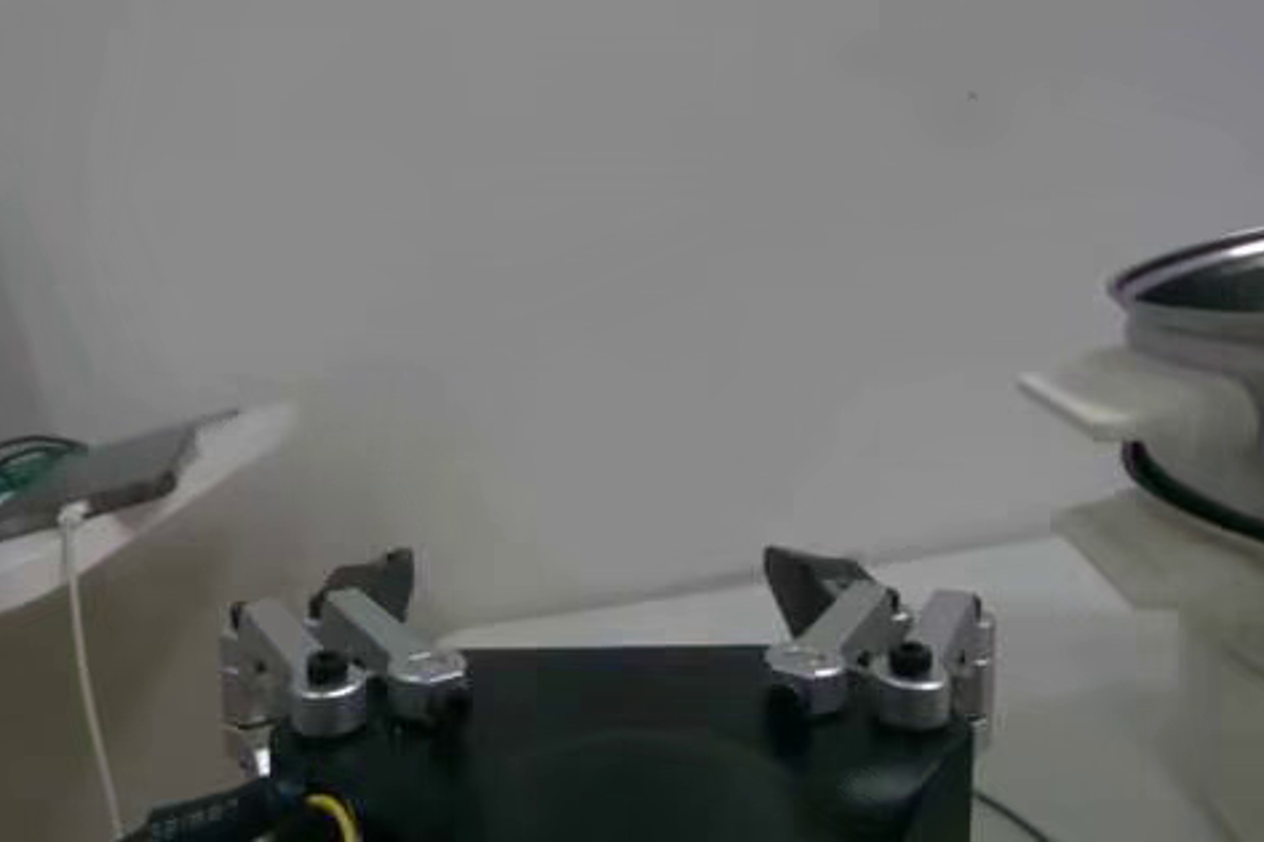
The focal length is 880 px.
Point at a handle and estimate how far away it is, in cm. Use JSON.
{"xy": [1129, 396], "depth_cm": 29.0}
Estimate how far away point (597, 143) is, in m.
0.654
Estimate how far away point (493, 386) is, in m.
0.692
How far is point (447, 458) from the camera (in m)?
0.707
